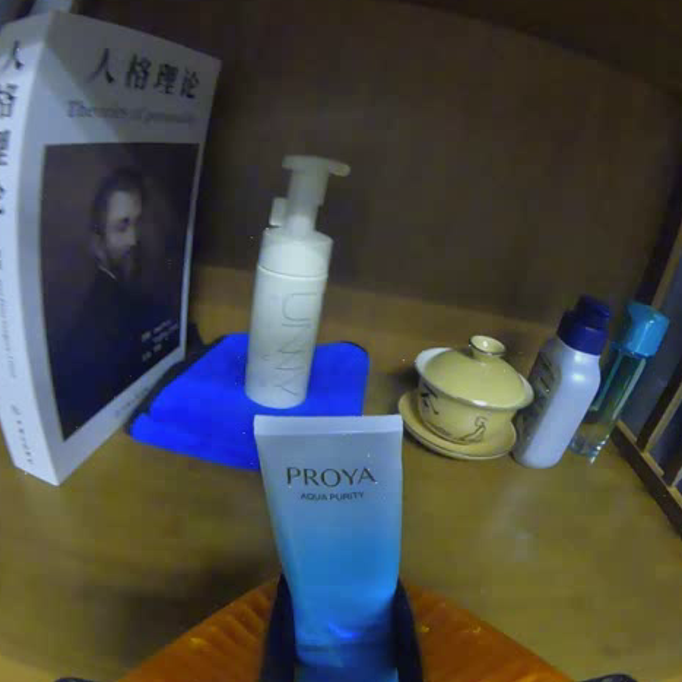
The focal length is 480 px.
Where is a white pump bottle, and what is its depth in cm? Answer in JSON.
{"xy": [289, 307], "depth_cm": 26.6}
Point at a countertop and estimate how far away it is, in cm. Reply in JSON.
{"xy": [50, 568], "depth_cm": 17.1}
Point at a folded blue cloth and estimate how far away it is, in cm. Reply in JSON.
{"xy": [212, 415], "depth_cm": 27.0}
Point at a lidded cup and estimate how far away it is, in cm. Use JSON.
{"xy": [470, 396], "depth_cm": 27.5}
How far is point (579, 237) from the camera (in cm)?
34.5
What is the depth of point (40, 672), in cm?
12.3
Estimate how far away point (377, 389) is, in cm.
36.9
